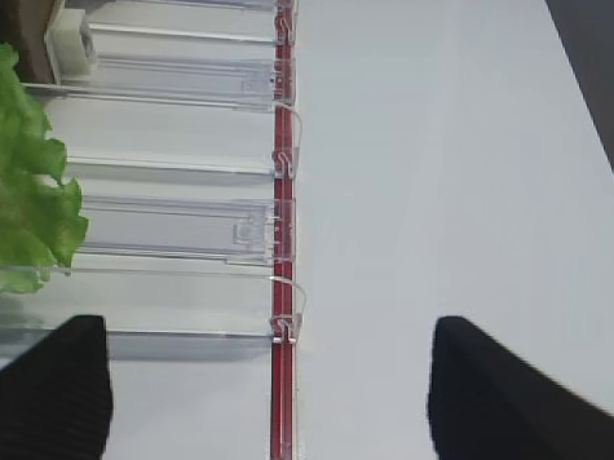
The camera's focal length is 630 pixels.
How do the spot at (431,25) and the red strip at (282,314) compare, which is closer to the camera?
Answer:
the red strip at (282,314)
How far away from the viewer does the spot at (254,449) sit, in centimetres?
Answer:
27.6 centimetres
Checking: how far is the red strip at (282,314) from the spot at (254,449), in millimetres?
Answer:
66 millimetres
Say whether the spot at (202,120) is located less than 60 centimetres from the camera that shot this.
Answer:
yes
